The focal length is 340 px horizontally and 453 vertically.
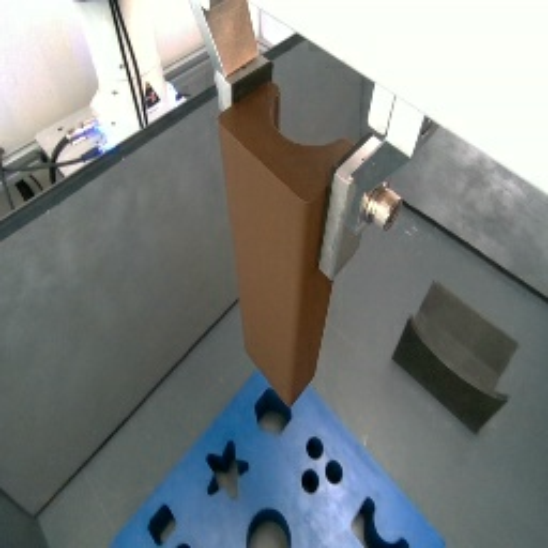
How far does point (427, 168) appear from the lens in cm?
59.3

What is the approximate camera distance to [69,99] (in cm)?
80.2

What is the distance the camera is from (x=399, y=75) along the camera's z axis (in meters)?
0.075

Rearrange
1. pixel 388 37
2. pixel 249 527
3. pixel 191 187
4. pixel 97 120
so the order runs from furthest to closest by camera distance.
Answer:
pixel 97 120 → pixel 191 187 → pixel 249 527 → pixel 388 37

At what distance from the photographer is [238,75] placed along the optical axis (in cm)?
13.2

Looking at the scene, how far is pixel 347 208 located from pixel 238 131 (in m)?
0.048

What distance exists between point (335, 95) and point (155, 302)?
16.70 inches

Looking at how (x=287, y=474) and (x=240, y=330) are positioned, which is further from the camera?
(x=240, y=330)

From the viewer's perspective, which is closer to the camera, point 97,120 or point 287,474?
point 287,474

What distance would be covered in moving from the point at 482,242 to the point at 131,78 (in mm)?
606

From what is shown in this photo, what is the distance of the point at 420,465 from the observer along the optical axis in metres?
0.399

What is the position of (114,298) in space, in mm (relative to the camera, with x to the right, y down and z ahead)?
(-191, 21, 418)

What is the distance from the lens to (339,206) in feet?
0.354

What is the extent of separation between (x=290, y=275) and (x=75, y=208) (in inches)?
14.11

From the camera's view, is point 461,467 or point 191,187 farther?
point 191,187

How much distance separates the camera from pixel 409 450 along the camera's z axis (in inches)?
16.06

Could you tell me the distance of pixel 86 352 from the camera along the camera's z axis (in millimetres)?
401

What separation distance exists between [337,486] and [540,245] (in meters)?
0.437

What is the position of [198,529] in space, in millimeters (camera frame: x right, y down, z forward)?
(-68, 185, 324)

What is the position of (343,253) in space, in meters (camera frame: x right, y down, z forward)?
(0.028, -0.006, 0.124)

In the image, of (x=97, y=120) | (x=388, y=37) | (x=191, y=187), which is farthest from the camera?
(x=97, y=120)

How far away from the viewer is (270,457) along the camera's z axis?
1.172ft

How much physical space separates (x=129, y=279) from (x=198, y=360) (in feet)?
0.406
